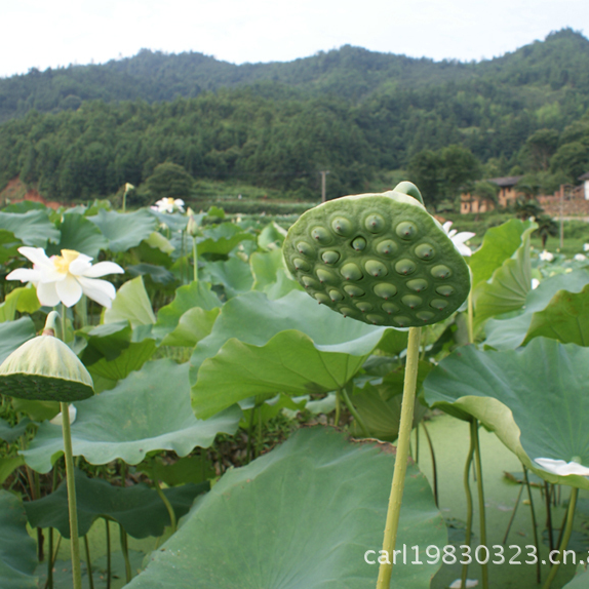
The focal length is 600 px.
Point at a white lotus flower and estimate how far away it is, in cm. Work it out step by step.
Location: (67, 277)
Opposite edges: (10, 272), (115, 287)
Size in pixels = sqrt((115 - 10)^2 + (287 - 272)^2) = 106 px
Real size: about 16.8 cm
Depth = focal length * real size / size in pixels = 600 * 16.8 / 106 = 95.1 cm
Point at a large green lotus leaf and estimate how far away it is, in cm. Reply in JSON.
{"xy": [575, 398], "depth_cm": 99.1}
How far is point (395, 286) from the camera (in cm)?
49.8
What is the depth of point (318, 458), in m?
0.905
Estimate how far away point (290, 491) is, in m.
0.879
